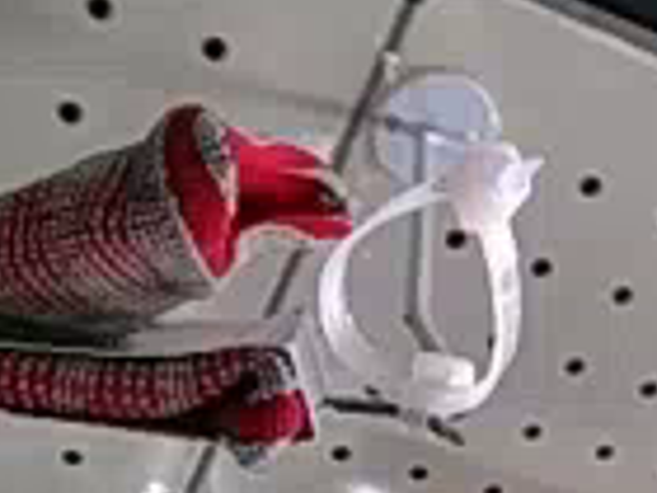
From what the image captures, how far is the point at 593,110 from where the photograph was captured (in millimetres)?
277

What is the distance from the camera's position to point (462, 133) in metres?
0.274

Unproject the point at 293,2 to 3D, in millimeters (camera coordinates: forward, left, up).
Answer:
(257, 8, 59)

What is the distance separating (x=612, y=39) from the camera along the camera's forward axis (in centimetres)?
27.0

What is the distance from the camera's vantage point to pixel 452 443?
0.333 meters

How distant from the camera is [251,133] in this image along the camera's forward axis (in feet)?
0.897

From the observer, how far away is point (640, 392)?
332mm

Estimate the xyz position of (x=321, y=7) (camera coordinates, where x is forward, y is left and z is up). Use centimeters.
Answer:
(25.8, 0.1, 5.8)

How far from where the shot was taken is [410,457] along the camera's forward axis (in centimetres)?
33.7

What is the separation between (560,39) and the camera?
0.875 ft

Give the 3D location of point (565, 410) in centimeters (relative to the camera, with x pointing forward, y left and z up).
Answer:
(33.0, -7.9, -5.5)

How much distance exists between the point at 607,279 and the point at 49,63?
16.9cm

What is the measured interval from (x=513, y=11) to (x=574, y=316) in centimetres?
9.9

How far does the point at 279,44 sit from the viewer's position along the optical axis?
10.31 inches
